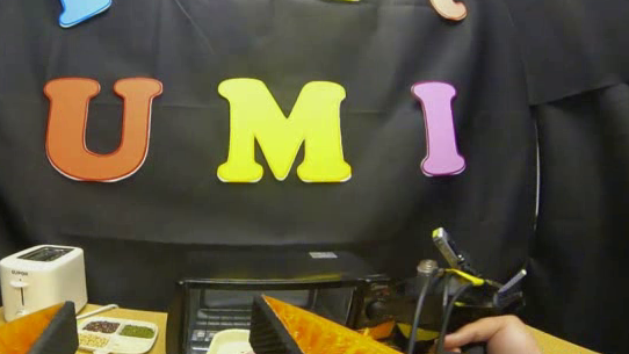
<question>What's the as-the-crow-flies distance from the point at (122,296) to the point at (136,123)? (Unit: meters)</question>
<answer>That's roughly 0.482 meters.</answer>
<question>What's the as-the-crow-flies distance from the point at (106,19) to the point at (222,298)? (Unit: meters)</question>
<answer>That's roughly 0.841 meters.</answer>
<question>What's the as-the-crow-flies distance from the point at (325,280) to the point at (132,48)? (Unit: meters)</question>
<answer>That's roughly 0.768 meters.</answer>
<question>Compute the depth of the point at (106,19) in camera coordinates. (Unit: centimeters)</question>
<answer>78.0 centimeters.</answer>
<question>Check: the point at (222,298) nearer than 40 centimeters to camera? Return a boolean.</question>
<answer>False</answer>
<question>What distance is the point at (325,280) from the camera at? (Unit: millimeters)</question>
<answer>523 millimeters, roughly.</answer>
